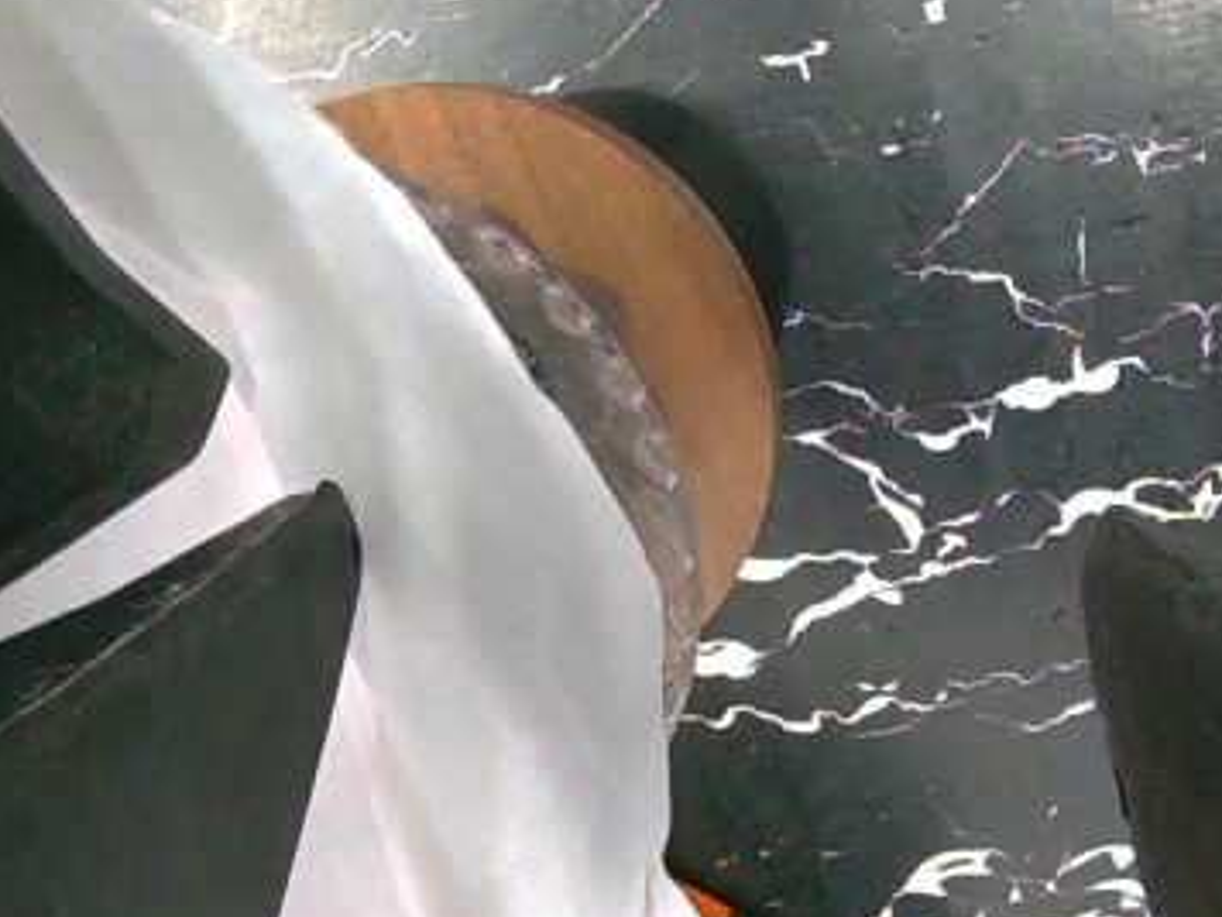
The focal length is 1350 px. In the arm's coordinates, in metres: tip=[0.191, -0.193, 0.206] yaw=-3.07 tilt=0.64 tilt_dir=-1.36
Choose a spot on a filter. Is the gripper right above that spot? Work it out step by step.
Filter: pixel (427, 698)
Going straight down, the gripper lands at: (755, 416)
Gap right in the image: about -0.031 m
Gap up in the image: about -0.018 m
Image right, in the arm's axes = (cos(yaw), sin(yaw)) = (cos(-3.07), sin(-3.07)) = (-0.997, -0.072)
Image up, in the arm's axes = (-sin(yaw), cos(yaw)) = (0.072, -0.997)
Move = gap right * image right + gap up * image up = -0.031 * (-0.997, -0.072) + (-0.018) * (0.072, -0.997) = (0.030, 0.020) m
Goal = tip + move = (0.191, -0.193) + (0.030, 0.020) = (0.221, -0.173) m
Distance to move = sqrt(0.030^2 + 0.020^2) = 0.036 m
Lined up (within 0.02 m)? 0.036 >= 0.02, so no
